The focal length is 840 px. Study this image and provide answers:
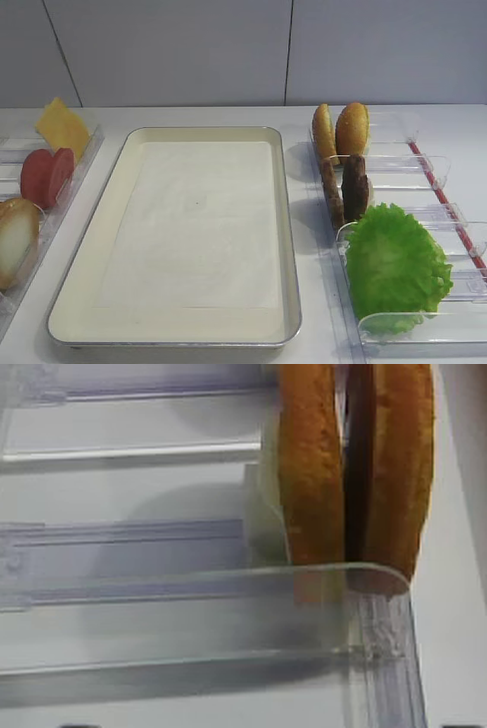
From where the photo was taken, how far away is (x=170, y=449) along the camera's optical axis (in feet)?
1.26

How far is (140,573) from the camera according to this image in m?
0.34

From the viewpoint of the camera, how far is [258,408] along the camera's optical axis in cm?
39.6

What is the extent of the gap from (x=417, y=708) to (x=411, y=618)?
38mm

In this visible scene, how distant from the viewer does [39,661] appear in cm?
32.3

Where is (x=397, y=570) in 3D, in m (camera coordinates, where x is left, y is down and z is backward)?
(-0.050, 0.008, -0.273)

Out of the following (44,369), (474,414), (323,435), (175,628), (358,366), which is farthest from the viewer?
(44,369)

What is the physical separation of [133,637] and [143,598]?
19mm

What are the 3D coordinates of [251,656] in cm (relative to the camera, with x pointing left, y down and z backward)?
(-0.3, 4.2, -31.7)

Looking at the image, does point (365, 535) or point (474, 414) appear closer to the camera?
point (365, 535)

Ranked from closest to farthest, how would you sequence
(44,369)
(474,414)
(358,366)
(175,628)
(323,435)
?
(323,435)
(358,366)
(175,628)
(474,414)
(44,369)

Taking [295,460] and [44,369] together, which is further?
[44,369]

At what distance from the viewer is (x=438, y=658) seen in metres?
0.31

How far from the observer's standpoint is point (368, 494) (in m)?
0.26

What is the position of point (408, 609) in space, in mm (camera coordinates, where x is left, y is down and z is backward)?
(-64, 25, -324)

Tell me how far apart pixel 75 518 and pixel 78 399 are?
0.07m

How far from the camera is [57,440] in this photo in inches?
15.46

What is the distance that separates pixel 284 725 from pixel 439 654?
0.06 m

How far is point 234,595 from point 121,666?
5.2cm

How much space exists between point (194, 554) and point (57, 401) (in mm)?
116

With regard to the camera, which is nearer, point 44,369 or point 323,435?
point 323,435

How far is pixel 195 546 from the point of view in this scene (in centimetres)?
35.0

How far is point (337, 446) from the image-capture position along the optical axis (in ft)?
0.84
